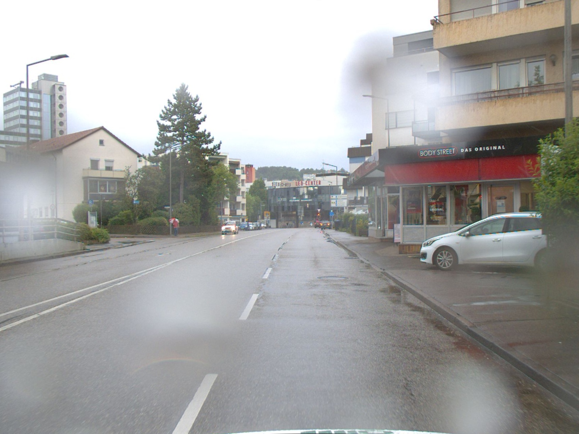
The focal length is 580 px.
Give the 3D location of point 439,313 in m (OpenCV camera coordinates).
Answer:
(2.41, 1.48, 9.28)

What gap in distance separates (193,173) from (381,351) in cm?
6226

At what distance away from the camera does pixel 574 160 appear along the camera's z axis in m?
8.85

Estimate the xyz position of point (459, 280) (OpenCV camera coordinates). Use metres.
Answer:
(3.84, 1.37, 13.03)

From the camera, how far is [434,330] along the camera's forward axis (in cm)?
800

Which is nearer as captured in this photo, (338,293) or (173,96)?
(338,293)

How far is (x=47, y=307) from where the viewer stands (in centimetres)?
1012

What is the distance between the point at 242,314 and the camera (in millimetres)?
9400

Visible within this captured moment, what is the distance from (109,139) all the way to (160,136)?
7117 millimetres

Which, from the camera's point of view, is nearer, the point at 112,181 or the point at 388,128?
the point at 388,128

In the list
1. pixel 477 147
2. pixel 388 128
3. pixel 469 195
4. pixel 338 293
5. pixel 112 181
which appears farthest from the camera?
pixel 112 181

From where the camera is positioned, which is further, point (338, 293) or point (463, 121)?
point (463, 121)

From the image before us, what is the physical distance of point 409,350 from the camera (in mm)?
6891

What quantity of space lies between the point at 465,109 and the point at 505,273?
7155 mm

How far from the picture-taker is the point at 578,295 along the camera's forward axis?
8948 millimetres

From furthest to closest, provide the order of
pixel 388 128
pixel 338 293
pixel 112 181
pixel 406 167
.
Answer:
pixel 112 181 → pixel 388 128 → pixel 406 167 → pixel 338 293

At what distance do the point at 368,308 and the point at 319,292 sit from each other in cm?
214

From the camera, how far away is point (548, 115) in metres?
18.3

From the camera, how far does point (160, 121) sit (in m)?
69.2

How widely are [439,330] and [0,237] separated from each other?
62.5 feet

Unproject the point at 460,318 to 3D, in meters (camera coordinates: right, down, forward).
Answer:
(2.46, 1.38, 8.27)

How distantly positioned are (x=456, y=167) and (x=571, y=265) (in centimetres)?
1125

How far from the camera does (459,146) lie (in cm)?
1995
